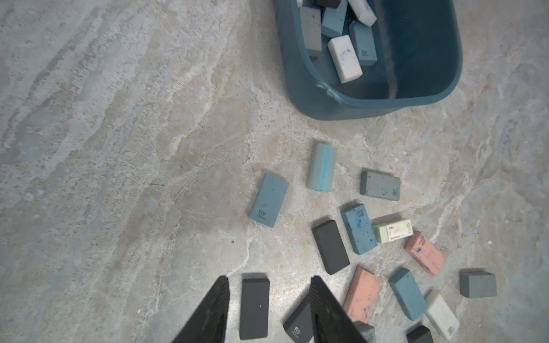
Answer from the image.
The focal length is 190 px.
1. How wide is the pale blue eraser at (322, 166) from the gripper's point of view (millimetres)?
For the pale blue eraser at (322, 166), the width is 24 mm.
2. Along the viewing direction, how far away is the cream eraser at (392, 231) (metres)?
The depth of the cream eraser at (392, 231) is 0.206 m.
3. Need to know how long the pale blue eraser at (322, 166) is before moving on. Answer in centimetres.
Based on the photo, the length of the pale blue eraser at (322, 166) is estimated at 4.5 cm.
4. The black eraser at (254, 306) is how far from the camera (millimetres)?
The camera sees the black eraser at (254, 306) at a depth of 171 mm.
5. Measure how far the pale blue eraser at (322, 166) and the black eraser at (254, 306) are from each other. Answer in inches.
The real-world distance between the pale blue eraser at (322, 166) and the black eraser at (254, 306) is approximately 5.3 in.
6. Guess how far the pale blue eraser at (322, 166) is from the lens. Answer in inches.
The estimated depth of the pale blue eraser at (322, 166) from the camera is 7.5 in.
